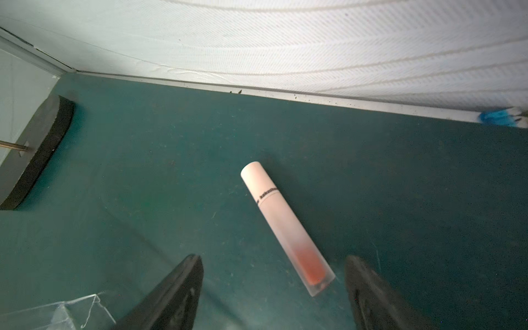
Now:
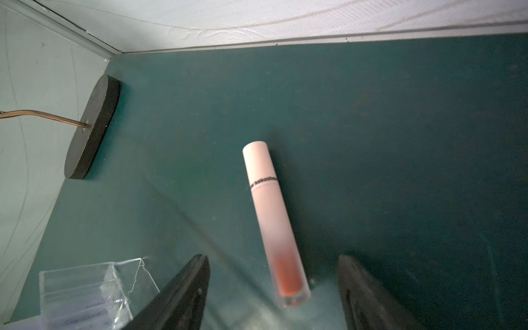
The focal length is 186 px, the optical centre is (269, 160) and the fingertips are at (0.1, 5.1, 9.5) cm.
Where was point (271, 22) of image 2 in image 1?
[237, 74]
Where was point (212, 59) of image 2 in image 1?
[183, 96]
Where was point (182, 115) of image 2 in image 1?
[149, 145]
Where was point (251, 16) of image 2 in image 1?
[219, 66]
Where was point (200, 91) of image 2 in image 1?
[169, 124]
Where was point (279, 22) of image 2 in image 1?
[243, 75]
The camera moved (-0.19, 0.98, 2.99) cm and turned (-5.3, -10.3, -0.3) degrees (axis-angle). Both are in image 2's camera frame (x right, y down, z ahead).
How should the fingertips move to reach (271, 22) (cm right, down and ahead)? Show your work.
Match in image 1: (237, 74)
Lens distortion: small
With the camera's turn undone = (237, 74) rotated by (5.3, 10.3, 0.3) degrees = (271, 53)
Shift in y = 53 - 22 = 31 px
Pixels from centre = 53 - 160 = -107 px
Depth = (focal length × move down - pixels from centre × move ahead) / shift = (186 × 0.98 - (-107) × 2.99) / 31 = (182.28 - (-319.93)) / 31 = 502.21 / 31 = 16.2 cm
Right of the camera ≈ 0.2 cm
Down from the camera ≈ -11.2 cm
From the fingertips = (right, down, depth) - fingertips = (0.2, -11.2, 16.2) - (0.1, 5.1, 9.5) = (0.1, -16.3, 6.7) cm
Would the fingertips close on that exact spot? no
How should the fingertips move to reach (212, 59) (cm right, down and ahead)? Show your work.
Match in image 1: (183, 96)
Lens distortion: small, but non-square pixels can throw off triangulation
Depth by eye ≈ 22.1 cm
Right of the camera ≈ -6.7 cm
Down from the camera ≈ -11.2 cm
From the fingertips = (right, down, depth) - fingertips = (-6.7, -11.2, 22.1) - (0.1, 5.1, 9.5) = (-6.8, -16.3, 12.6) cm
Would the fingertips close on that exact spot? no
